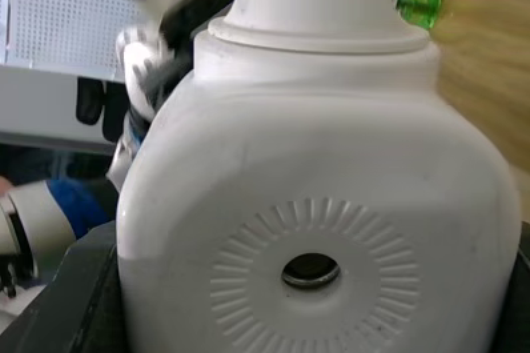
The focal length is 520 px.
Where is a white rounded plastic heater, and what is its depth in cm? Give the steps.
Location: (320, 219)
Opposite edges: (125, 185), (515, 196)
Size in pixels = √((515 − 125)² + (196 − 185)²) = 390 px
True size ≈ 5.4 cm
Distance = focal length × true size / size in pixels = 520 × 5.4 / 390 = 7.2 cm
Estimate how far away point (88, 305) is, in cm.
6.7
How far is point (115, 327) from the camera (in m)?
0.075
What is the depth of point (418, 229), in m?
0.071
